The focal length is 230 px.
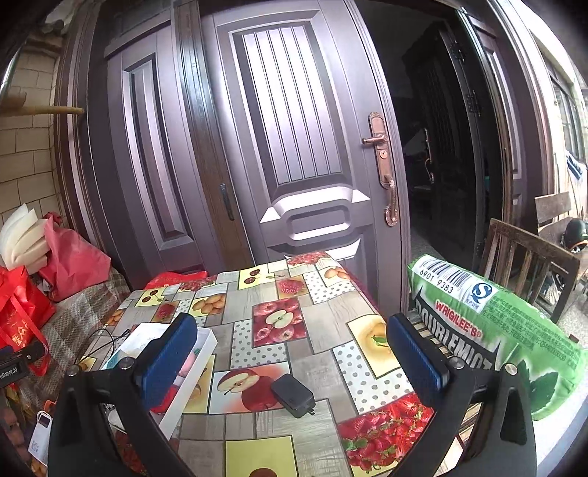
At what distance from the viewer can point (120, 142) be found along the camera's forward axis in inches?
31.59

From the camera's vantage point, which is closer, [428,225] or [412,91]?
[412,91]

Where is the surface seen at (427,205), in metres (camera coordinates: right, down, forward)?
(1.500, -0.480, 2.154)

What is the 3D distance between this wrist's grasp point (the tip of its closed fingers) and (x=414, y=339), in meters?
0.071

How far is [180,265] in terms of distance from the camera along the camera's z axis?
1.058 metres

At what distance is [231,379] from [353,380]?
22.7 cm

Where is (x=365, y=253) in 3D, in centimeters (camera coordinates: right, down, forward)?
(37.2, 2.6, 110.6)

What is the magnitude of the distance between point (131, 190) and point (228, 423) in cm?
109.8

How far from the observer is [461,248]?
151.0 centimetres

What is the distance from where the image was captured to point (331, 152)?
92.4cm

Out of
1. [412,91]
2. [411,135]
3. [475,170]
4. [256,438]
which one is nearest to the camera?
[256,438]

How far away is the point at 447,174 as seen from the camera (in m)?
1.495

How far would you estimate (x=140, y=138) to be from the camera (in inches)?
32.08

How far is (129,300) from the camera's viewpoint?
0.712 meters

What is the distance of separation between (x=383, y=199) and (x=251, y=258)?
26.51 inches

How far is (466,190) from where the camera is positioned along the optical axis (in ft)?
4.245

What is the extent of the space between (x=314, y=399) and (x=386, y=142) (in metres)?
1.023

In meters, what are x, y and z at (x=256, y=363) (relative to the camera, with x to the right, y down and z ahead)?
(-0.069, 0.228, 0.408)

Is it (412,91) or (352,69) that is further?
(412,91)

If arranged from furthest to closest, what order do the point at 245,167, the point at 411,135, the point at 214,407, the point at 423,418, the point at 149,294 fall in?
the point at 411,135 → the point at 245,167 → the point at 149,294 → the point at 214,407 → the point at 423,418

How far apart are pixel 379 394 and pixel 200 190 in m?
0.969

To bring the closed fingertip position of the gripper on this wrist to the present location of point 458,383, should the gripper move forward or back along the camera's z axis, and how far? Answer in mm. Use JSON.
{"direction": "back", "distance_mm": 78}

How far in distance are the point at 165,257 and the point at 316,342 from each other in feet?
3.058

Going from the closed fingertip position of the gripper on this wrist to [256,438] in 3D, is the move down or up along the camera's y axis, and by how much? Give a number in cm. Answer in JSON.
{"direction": "down", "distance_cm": 25.2}

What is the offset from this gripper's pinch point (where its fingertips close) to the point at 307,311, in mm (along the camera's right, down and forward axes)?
(37, 117, 411)

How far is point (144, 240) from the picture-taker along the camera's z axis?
99.5 centimetres

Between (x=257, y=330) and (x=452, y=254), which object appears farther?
(x=452, y=254)
